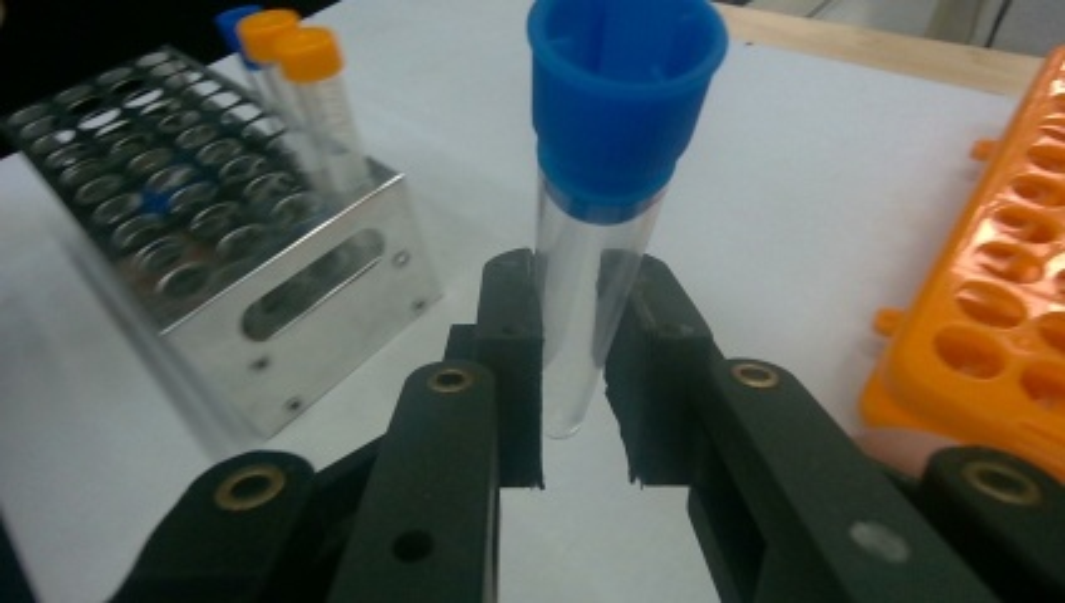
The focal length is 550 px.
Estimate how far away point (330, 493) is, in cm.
6.3
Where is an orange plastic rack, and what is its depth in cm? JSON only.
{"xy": [965, 383], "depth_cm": 15.6}
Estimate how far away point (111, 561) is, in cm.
20.4
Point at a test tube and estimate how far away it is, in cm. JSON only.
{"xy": [307, 51], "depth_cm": 17.7}
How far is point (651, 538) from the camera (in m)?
0.19
